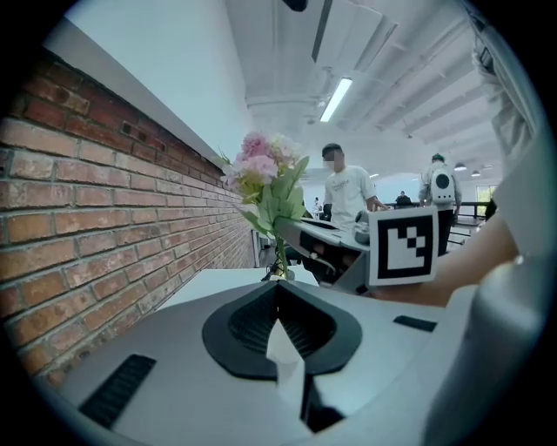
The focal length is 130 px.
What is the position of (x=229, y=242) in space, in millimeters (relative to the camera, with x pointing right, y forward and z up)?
(-439, 1176, -220)

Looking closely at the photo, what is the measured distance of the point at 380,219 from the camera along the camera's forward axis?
9.0cm

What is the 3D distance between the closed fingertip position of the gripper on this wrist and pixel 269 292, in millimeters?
23

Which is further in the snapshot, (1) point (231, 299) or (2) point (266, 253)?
(2) point (266, 253)

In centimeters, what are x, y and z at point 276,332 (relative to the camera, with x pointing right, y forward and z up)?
(0.0, 29.4, -31.1)

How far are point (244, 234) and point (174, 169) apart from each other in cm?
137.9

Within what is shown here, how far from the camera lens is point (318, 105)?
1769 mm

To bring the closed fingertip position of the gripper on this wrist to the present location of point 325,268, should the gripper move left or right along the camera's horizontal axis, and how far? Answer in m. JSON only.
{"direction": "right", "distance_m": 0.052}

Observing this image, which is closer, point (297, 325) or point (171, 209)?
point (297, 325)

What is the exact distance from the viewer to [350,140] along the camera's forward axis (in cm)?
317.2

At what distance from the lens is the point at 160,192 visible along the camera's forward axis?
0.418 meters

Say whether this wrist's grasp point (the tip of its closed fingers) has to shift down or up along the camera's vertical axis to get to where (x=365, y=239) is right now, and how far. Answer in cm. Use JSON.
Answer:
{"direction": "up", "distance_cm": 3.4}

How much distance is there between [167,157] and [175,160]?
0.177 feet

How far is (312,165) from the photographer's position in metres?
3.539

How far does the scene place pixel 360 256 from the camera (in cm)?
10.0

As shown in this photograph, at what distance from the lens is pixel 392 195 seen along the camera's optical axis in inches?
133.63

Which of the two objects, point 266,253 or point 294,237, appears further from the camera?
point 266,253

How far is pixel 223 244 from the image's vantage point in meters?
1.023

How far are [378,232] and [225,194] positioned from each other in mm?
1250

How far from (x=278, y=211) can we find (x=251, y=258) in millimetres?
2015

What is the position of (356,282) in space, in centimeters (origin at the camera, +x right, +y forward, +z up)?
(7.4, 10.3, -5.9)

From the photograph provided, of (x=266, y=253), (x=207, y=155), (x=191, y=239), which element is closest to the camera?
(x=191, y=239)

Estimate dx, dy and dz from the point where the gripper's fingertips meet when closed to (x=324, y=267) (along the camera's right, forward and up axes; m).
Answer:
(0.051, 0.042, -0.007)

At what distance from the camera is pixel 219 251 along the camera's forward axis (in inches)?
37.29

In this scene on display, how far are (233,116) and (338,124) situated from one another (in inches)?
129.25

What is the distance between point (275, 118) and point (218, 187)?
2.497 metres

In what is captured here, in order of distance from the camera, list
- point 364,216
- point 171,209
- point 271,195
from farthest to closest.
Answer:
point 171,209, point 271,195, point 364,216
